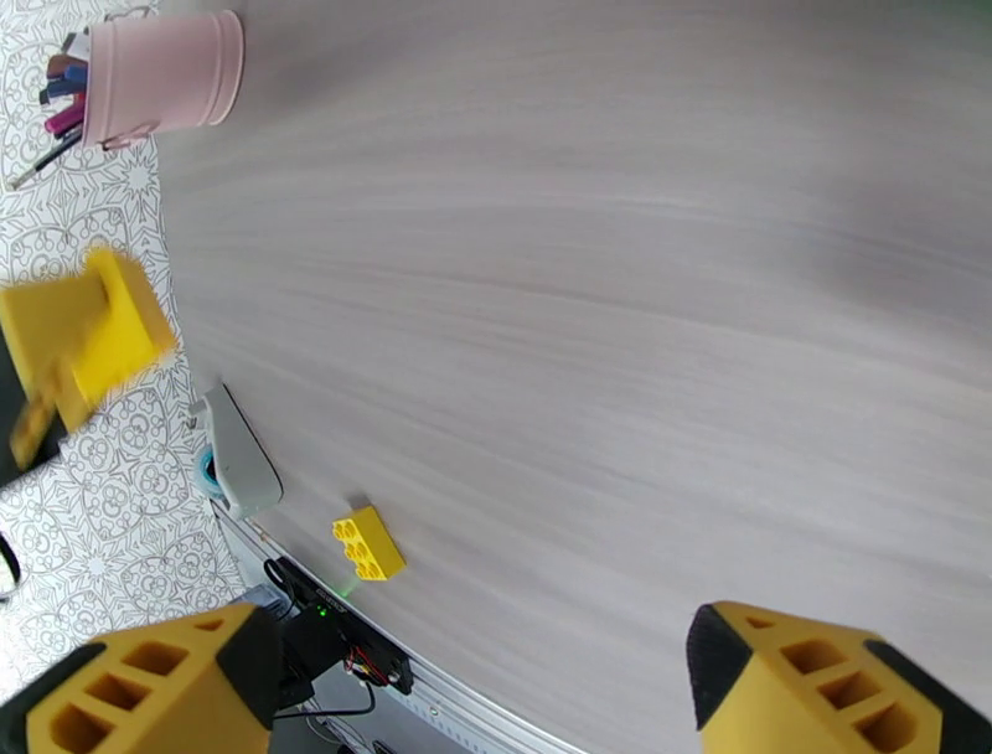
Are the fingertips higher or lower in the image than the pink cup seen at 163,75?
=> lower
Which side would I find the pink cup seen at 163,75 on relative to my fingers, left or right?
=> left
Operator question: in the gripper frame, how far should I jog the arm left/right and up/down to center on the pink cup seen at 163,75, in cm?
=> 20.7 cm to the left, then 15.1 cm up
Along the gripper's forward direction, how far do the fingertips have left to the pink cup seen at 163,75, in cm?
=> 23.1 cm
